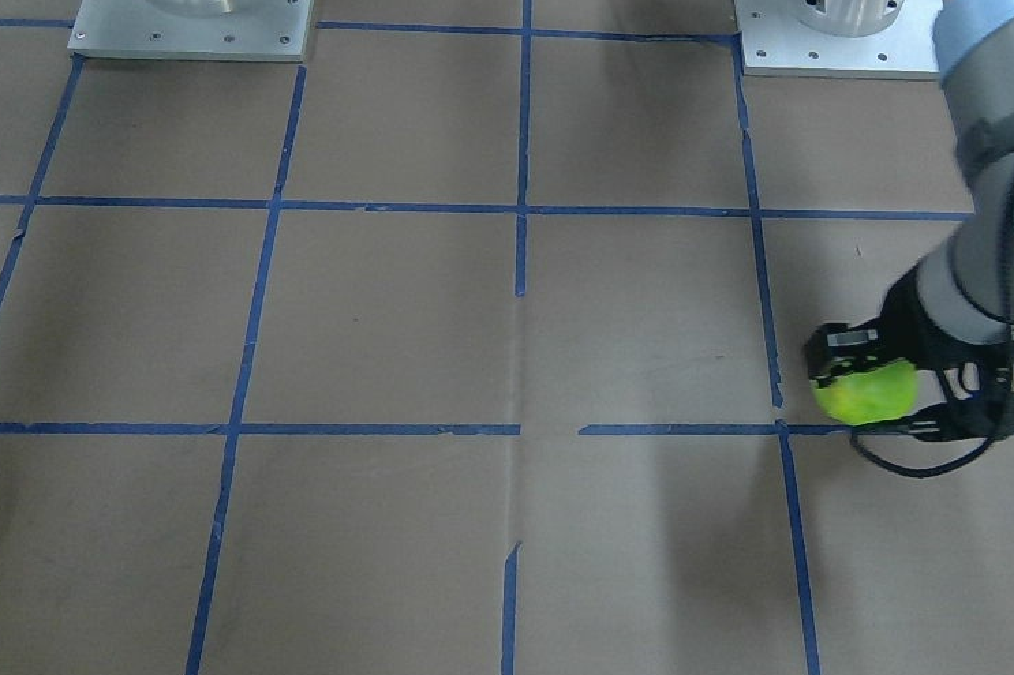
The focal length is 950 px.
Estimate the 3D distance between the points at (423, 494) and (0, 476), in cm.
35.8
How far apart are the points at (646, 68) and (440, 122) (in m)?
0.242
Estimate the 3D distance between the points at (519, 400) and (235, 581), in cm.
27.8
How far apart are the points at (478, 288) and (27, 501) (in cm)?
42.4
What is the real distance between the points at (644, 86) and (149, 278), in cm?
54.9
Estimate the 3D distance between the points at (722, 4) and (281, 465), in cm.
71.9
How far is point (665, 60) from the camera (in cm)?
108.3
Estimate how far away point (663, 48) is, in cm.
109.0
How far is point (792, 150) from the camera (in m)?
1.033
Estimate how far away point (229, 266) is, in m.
0.924
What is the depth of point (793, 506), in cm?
83.0
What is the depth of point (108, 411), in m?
0.842
